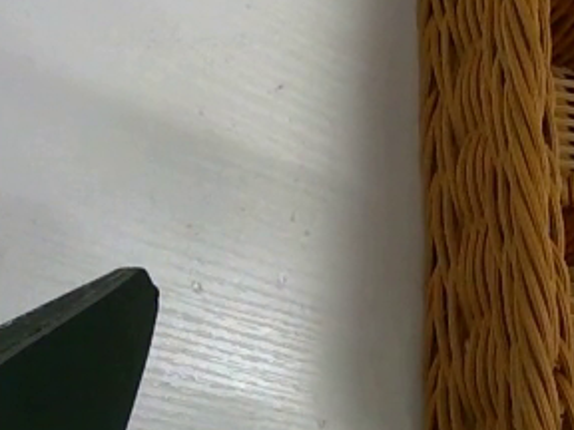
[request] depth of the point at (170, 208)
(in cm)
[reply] approximately 21.8 centimetres
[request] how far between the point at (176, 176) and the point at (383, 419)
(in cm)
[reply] approximately 9.1 centimetres
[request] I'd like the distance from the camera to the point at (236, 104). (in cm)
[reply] approximately 23.6 centimetres
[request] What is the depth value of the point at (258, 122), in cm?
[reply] approximately 23.8 centimetres
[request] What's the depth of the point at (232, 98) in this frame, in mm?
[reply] approximately 236 millimetres
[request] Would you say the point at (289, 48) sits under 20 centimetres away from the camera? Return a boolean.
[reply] false
